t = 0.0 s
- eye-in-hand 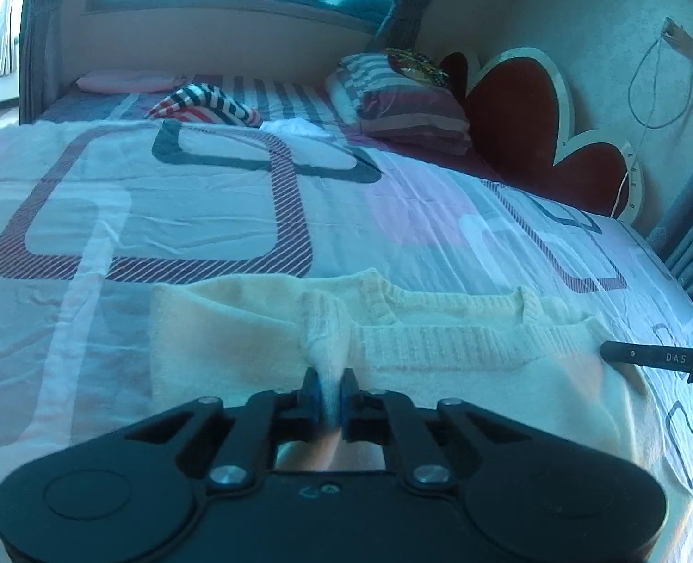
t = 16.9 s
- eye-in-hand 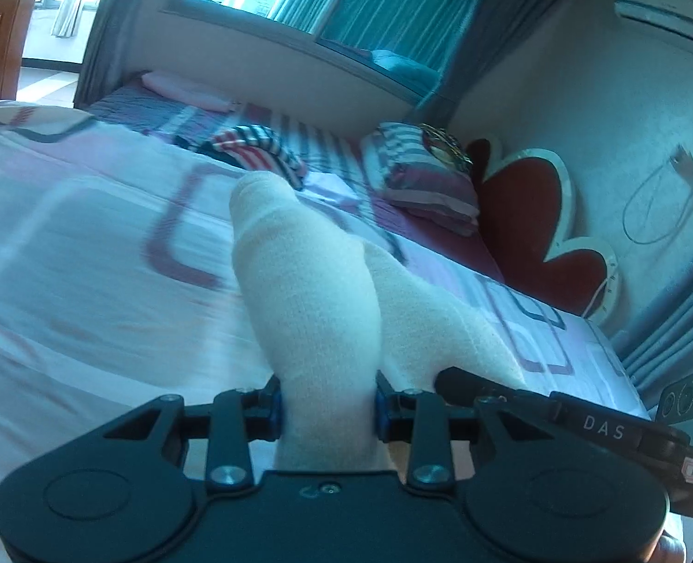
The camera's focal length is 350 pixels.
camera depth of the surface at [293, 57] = 1.591m.
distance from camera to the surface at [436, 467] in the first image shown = 0.061m.
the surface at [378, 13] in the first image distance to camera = 1.595m.
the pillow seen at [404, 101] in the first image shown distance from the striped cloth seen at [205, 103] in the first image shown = 0.806m.
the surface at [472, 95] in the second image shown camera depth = 1.807m.
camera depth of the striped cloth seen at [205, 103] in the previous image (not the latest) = 0.702m.
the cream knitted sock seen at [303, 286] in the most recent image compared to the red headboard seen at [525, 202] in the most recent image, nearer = The cream knitted sock.
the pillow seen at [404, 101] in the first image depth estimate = 1.207m.
